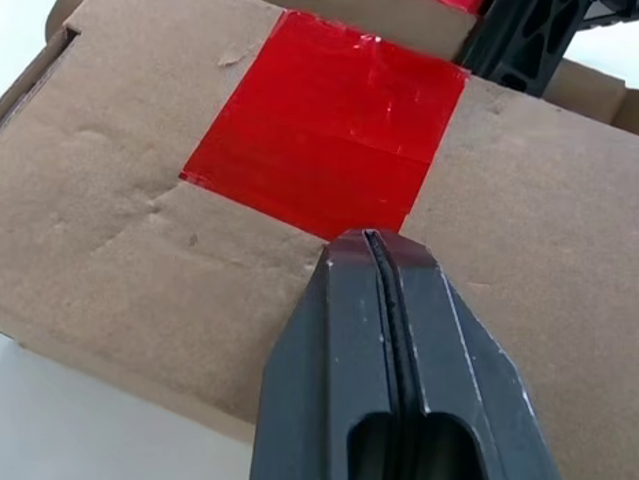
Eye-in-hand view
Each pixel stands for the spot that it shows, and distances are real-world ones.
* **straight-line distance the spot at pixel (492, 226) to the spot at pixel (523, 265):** 0.4 inches.
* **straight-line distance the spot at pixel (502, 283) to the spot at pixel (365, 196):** 1.3 inches.
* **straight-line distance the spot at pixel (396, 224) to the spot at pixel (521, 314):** 1.2 inches.
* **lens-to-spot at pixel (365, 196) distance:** 4.4 inches.
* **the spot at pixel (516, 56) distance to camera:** 5.1 inches.
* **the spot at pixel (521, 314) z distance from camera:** 4.1 inches.
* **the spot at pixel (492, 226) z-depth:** 4.4 inches.
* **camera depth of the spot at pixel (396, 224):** 4.3 inches.
